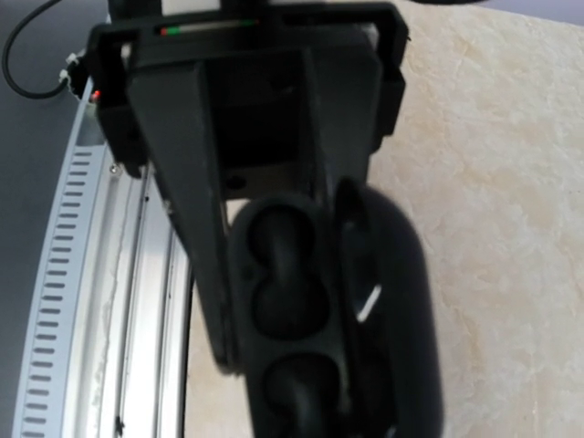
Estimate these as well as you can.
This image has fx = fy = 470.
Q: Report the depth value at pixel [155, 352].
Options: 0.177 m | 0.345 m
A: 0.345 m
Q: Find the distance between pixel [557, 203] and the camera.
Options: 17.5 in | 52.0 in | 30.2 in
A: 17.5 in
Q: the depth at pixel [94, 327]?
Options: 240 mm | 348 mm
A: 348 mm
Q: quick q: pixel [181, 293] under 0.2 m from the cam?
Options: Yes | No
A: No
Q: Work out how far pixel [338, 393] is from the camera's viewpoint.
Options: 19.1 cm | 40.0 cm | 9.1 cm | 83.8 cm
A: 9.1 cm
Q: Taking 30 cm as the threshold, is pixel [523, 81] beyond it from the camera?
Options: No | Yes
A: Yes
